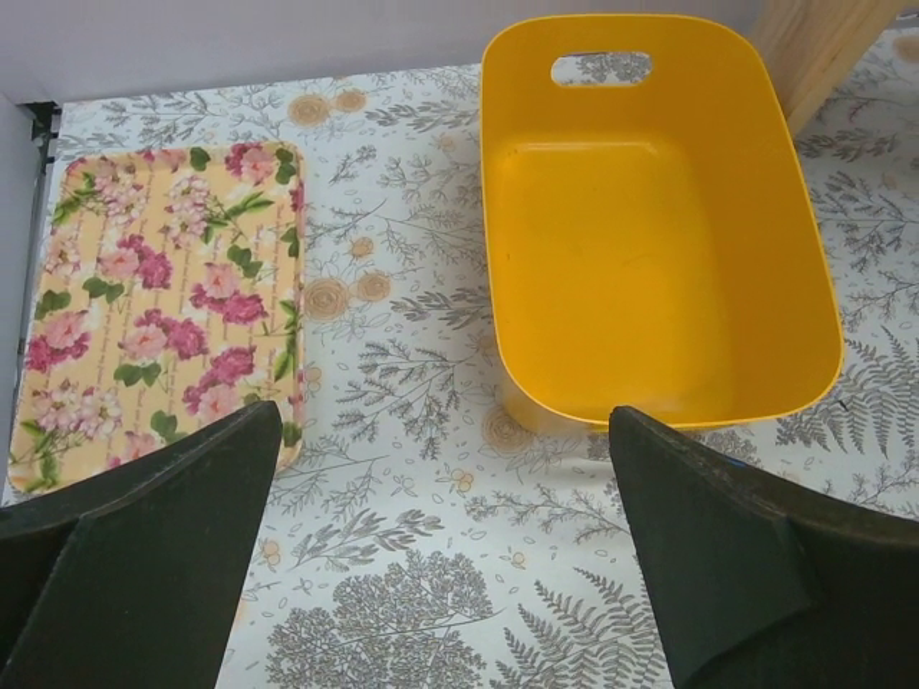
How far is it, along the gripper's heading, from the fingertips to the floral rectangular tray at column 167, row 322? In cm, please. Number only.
22.3
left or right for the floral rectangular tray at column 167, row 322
left
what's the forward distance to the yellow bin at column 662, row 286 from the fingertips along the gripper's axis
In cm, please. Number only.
25.7
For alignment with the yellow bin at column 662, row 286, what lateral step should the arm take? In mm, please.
right by 177
